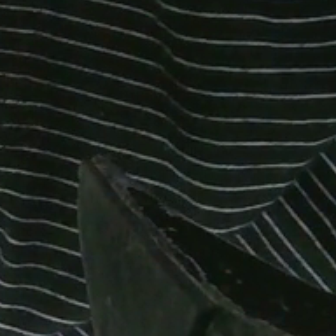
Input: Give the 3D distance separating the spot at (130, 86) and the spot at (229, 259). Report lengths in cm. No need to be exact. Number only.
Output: 7
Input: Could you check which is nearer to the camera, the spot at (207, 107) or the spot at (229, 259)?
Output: spot at (229, 259)
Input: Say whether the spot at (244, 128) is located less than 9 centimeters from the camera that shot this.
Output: No.
